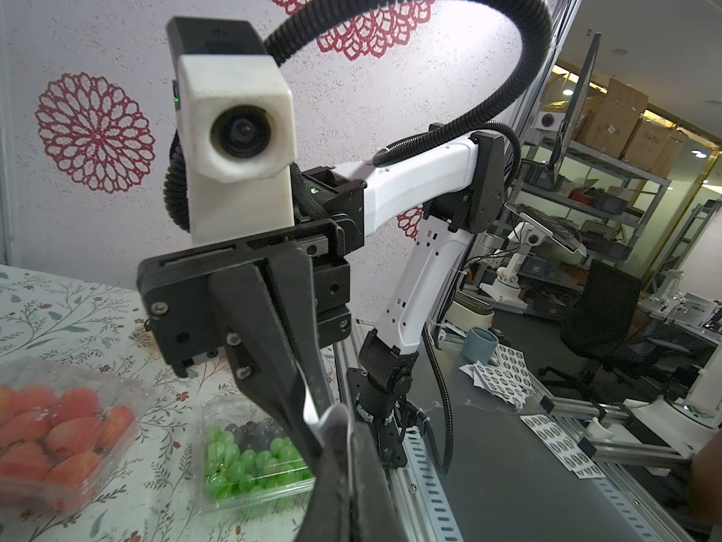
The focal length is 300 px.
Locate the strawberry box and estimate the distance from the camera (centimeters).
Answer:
(33, 432), 29.5 centimeters

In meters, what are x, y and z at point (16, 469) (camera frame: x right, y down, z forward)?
(-0.321, 0.174, 0.276)

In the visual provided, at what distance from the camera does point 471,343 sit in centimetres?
81.3

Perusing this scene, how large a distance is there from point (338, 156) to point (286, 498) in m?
0.571

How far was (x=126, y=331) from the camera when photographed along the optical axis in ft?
1.749

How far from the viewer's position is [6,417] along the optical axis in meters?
0.294

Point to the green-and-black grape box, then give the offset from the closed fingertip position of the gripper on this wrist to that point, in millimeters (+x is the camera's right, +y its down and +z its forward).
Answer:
(247, 459), offset (-130, 156, 258)

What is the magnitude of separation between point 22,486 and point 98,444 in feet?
0.187

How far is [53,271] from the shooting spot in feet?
2.126

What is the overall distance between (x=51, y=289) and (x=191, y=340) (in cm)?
68.1

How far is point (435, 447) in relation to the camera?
1.628 ft

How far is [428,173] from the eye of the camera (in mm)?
296

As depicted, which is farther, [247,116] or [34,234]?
[34,234]

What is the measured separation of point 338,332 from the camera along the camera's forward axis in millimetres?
174

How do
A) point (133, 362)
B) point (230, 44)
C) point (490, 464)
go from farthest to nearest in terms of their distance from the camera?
point (490, 464), point (133, 362), point (230, 44)

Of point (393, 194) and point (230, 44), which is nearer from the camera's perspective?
point (230, 44)

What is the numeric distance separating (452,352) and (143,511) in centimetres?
70.7

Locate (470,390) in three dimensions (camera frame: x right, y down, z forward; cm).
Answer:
(24.9, 25.5, 69.9)

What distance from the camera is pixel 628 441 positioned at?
0.687m
